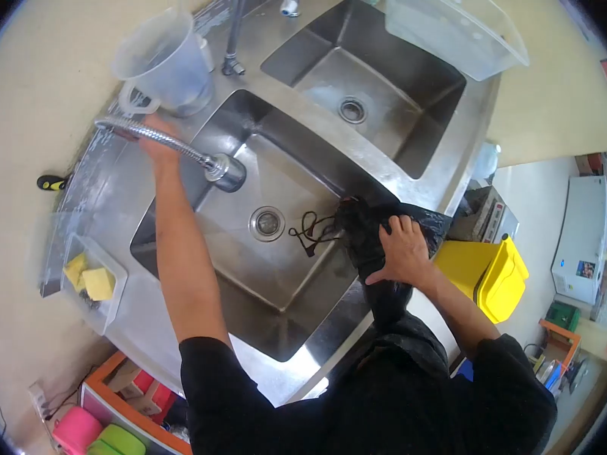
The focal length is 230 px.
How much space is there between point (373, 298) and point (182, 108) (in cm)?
56.0

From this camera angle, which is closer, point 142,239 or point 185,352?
point 185,352

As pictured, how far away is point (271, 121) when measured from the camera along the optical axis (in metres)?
0.764

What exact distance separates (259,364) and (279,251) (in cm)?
39.5

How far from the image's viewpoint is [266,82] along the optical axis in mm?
449

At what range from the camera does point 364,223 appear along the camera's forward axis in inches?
18.88

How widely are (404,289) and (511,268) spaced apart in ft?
3.391

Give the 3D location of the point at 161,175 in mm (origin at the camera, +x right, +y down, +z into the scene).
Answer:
(-220, -81, 309)

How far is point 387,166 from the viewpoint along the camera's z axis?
476mm

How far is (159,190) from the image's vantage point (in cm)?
30.3

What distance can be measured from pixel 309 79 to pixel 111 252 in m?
0.843

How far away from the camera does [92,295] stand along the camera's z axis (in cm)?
38.4

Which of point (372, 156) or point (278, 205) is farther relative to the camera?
point (278, 205)

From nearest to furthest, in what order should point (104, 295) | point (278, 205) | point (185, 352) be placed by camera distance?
point (185, 352) < point (104, 295) < point (278, 205)

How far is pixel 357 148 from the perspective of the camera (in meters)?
0.466

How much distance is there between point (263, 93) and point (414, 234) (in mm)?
429

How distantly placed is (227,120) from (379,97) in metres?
0.589

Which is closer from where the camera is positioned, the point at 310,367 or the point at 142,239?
the point at 142,239

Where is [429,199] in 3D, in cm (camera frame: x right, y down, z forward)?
(29.1, -6.4, 48.0)

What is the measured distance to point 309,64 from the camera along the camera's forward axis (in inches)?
29.10

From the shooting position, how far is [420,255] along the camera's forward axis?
36.6 cm

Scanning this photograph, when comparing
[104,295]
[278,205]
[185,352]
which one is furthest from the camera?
[278,205]

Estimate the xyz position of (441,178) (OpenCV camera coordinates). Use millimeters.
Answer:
(329, -117, 479)
